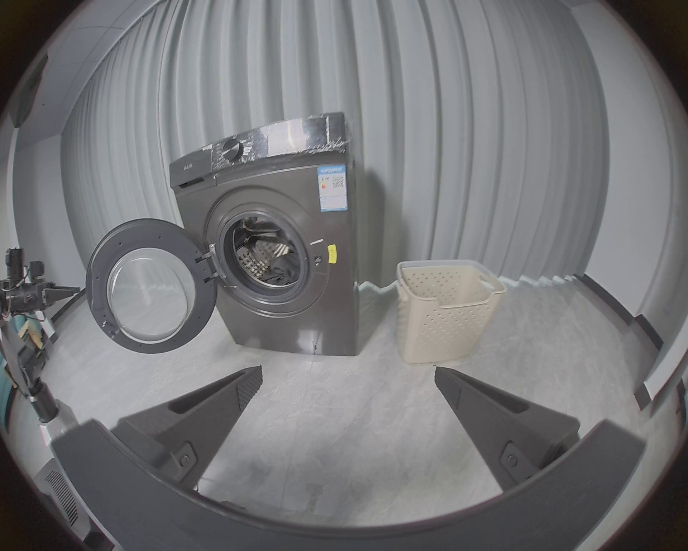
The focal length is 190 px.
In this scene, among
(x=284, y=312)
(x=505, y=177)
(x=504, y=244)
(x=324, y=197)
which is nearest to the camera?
(x=324, y=197)

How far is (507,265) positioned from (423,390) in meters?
1.09

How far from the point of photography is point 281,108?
0.75 m

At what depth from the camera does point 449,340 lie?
622 mm

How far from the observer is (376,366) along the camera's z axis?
71.5 cm

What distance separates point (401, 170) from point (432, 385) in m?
1.01

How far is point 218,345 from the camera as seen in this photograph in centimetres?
82.8

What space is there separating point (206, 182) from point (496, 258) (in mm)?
1551

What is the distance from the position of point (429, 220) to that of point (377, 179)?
0.37 m

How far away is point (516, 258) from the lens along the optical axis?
1.01m

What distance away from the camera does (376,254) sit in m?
1.07

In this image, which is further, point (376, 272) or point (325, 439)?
point (376, 272)

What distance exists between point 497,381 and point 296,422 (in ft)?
2.58

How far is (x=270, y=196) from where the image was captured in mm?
461

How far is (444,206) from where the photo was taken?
0.93 metres

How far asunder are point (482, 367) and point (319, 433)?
27.27 inches

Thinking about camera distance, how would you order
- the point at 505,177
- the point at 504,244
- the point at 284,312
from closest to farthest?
1. the point at 284,312
2. the point at 505,177
3. the point at 504,244

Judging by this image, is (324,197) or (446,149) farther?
(446,149)

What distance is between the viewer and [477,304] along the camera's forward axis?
54.0cm

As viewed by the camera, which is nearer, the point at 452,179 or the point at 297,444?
the point at 297,444

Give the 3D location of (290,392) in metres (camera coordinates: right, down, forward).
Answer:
(-0.208, 0.451, 0.628)

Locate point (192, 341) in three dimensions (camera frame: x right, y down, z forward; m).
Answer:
(-0.860, 0.379, 0.843)

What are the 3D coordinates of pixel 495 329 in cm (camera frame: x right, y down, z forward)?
(78.9, 28.7, 78.9)
